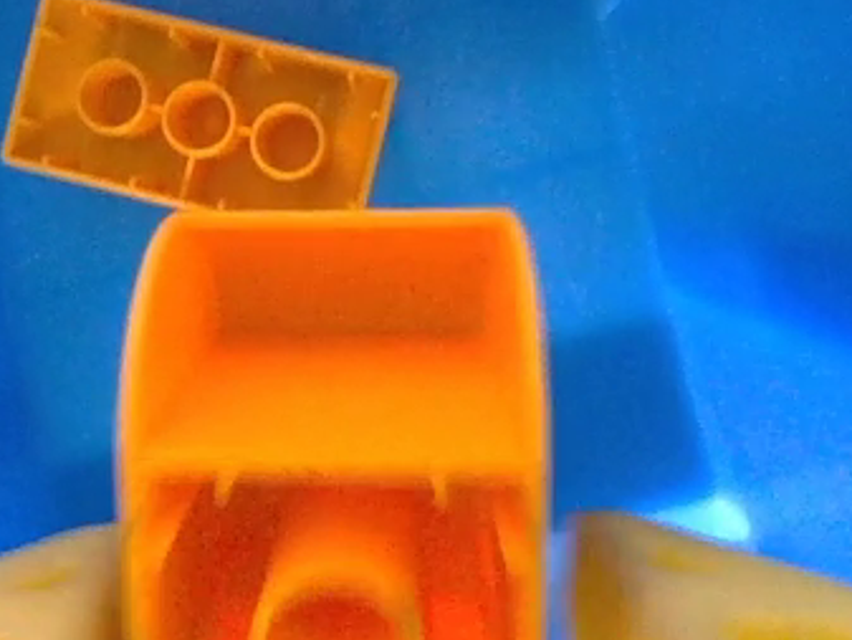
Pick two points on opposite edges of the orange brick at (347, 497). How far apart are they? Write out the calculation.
Real span ≈ 3.3 cm
Edges: (120, 497), (547, 497)
Span in pixels = 547 − 120 = 427 px
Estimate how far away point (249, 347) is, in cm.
9.5
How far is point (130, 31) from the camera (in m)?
0.177
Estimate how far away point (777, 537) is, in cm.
15.6
